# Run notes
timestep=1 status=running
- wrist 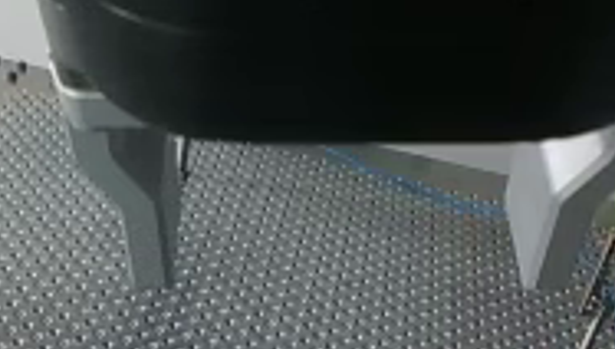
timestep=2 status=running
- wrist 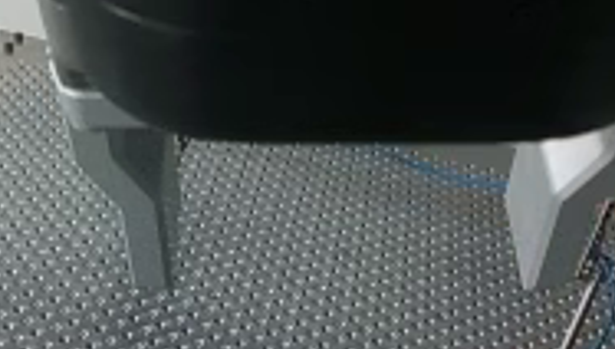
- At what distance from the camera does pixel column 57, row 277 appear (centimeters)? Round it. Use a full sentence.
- Measured from the camera, pixel column 57, row 277 is 74cm away.
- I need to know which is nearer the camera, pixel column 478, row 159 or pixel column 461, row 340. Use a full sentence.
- Between pixel column 478, row 159 and pixel column 461, row 340, the lens is nearest to pixel column 461, row 340.
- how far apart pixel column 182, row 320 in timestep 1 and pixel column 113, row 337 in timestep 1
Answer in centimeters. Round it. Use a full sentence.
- The distance of pixel column 182, row 320 in timestep 1 from pixel column 113, row 337 in timestep 1 is about 6cm.
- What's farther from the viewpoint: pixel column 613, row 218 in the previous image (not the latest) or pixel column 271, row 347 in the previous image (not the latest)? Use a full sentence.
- From the camera's viewpoint, the farther of pixel column 613, row 218 in the previous image (not the latest) and pixel column 271, row 347 in the previous image (not the latest) is pixel column 613, row 218 in the previous image (not the latest).
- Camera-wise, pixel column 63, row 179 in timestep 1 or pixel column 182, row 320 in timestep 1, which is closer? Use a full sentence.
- Out of pixel column 63, row 179 in timestep 1 and pixel column 182, row 320 in timestep 1, closest to the camera is pixel column 182, row 320 in timestep 1.
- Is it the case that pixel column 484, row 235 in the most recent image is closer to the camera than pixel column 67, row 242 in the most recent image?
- Nope.
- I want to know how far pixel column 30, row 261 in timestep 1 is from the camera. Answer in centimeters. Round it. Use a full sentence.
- The distance between the lens and pixel column 30, row 261 in timestep 1 is 78cm.
